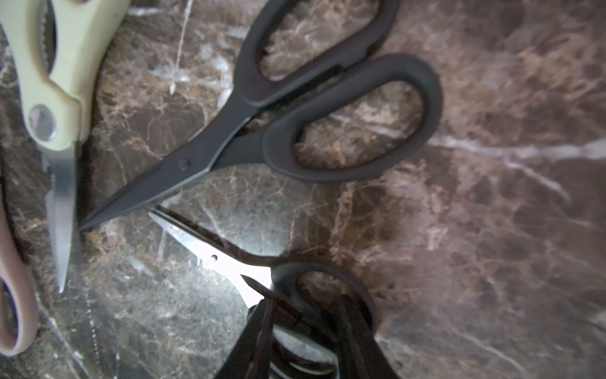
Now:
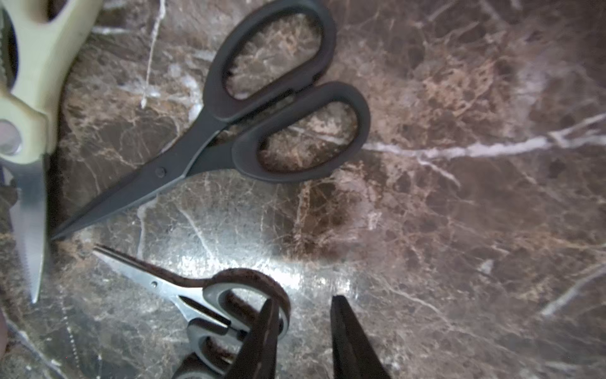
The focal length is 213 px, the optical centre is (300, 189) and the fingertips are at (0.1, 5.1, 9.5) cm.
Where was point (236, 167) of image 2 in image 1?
[267, 162]
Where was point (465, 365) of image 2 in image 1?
out of view
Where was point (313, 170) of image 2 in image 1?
[358, 169]
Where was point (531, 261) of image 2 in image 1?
out of view
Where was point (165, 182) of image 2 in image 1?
[188, 176]
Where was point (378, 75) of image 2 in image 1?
[454, 47]
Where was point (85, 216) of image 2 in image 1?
[109, 208]
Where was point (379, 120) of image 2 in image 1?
[451, 107]
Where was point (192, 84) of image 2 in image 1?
[223, 67]
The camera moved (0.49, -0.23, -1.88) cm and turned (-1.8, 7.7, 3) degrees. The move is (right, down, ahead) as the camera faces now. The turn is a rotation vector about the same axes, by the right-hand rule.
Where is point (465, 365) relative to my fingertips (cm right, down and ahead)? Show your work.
Same point in image 1: out of view, so can't triangulate
Depth ≈ 12.8 cm
Right of the camera ≈ 10.0 cm
Down from the camera ≈ 9.9 cm
From the fingertips = (right, down, depth) − fingertips = (10.0, 9.9, 12.8) − (0.1, 5.1, 9.5) = (9.9, 4.8, 3.3) cm
Is that point where the fingertips would close? no
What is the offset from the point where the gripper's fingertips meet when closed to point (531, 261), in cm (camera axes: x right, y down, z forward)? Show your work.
Same point in image 1: out of view, so can't triangulate
Depth ≈ 11.4 cm
Right of the camera ≈ 12.5 cm
Down from the camera ≈ 3.6 cm
From the fingertips = (right, down, depth) − fingertips = (12.5, 3.6, 11.4) − (0.1, 5.1, 9.5) = (12.4, -1.5, 1.9) cm
Is that point where the fingertips would close? no
